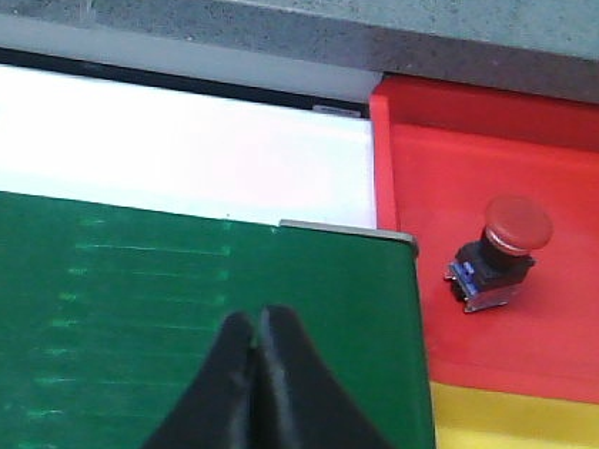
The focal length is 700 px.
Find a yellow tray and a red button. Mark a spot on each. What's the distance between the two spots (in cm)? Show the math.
Yellow tray: pixel (504, 442), depth ~ 38.9 cm
Red button: pixel (519, 225), depth ~ 39.8 cm
Difference in the image plane ~ 11.9 cm
Depth difference = 39.8 - 38.9 = 0.9 cm
Straight-line distance = sqrt(difference in the image plane**2 + depth difference**2) = sqrt(11.9**2 + 0.9**2) = 11.9 cm
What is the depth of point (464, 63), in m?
0.50
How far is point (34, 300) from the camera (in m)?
0.34
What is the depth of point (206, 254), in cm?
36.7
